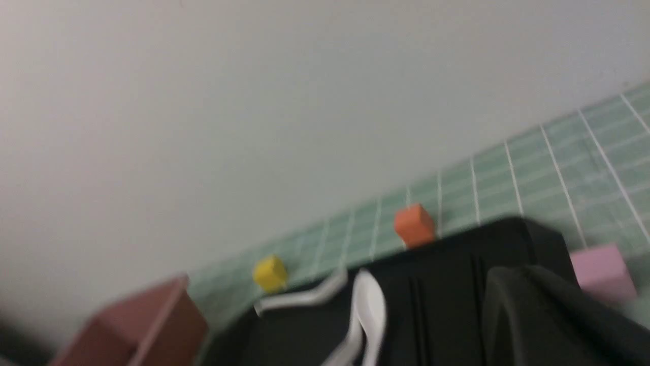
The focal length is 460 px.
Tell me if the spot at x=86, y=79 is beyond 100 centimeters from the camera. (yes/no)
no
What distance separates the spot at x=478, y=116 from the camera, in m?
About 0.657 meters.
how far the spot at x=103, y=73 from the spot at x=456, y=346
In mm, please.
About 656 millimeters.
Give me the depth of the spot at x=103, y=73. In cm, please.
The camera is 73.5 centimeters from the spot at x=103, y=73.
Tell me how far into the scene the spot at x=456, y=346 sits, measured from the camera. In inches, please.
Somewhere near 17.8 inches.
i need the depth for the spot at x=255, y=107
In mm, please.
717 millimeters.
